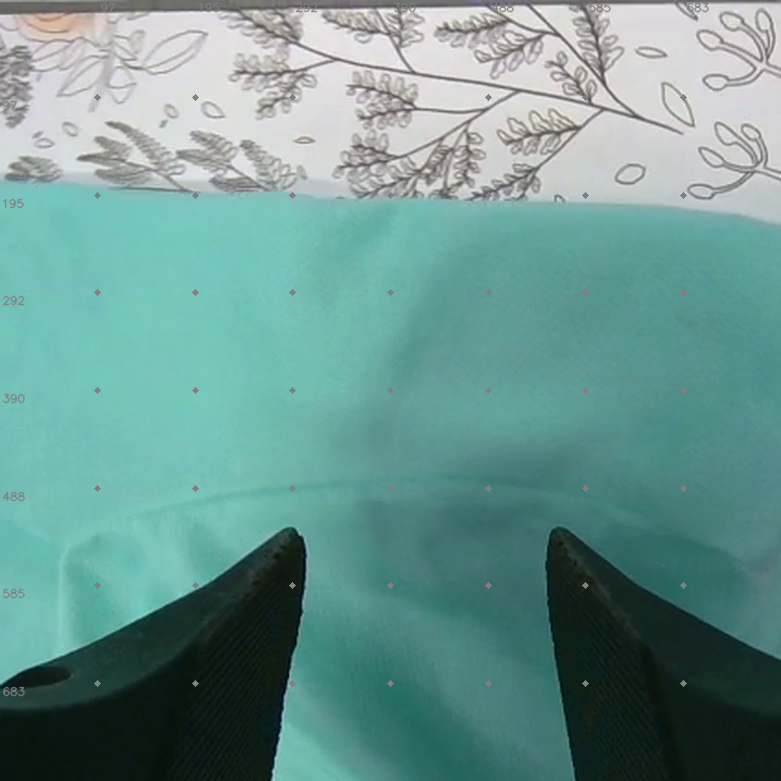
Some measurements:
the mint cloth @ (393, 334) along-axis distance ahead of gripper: 5.2 centimetres
